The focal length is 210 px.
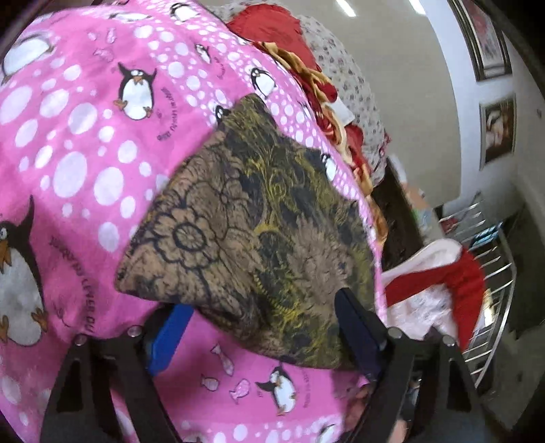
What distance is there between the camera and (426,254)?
660 millimetres

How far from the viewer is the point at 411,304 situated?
0.649m

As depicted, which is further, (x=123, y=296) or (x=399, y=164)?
(x=399, y=164)

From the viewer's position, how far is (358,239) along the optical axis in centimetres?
37.2

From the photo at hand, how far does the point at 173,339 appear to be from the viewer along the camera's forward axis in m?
0.077

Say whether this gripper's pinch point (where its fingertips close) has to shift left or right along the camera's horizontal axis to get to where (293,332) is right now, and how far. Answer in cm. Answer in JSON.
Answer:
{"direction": "right", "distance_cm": 2.3}

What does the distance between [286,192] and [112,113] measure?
0.168m

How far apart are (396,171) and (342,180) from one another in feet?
4.371

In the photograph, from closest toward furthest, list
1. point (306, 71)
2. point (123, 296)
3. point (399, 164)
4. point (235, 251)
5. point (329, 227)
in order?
point (123, 296), point (235, 251), point (329, 227), point (306, 71), point (399, 164)

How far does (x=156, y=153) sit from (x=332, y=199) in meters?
0.280

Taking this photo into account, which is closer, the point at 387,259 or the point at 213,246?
the point at 213,246

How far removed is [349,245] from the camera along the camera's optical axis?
0.332 metres

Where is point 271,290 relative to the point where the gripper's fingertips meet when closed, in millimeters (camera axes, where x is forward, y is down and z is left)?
(14, 6, -6)

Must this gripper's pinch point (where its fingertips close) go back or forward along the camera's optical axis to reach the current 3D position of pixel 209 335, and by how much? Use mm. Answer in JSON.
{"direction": "back", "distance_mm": 22}

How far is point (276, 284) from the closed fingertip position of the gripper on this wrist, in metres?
0.023

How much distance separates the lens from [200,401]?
0.083 meters

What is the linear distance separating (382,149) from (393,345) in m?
1.343

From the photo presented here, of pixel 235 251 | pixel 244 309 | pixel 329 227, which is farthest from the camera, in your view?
pixel 329 227

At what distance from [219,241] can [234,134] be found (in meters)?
0.096

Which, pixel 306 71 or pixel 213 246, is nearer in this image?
pixel 213 246

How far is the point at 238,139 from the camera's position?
6.14 inches

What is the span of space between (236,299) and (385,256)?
134.2 centimetres

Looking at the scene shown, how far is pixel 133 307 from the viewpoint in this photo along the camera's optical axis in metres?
0.078

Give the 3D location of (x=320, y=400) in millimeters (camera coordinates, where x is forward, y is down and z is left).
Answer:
(162, 178, -60)

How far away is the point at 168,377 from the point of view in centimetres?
7.8

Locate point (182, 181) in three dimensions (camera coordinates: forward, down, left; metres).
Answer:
(0.098, -0.026, 0.041)

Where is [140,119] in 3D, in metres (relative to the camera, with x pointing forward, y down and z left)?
(0.103, -0.074, 0.080)
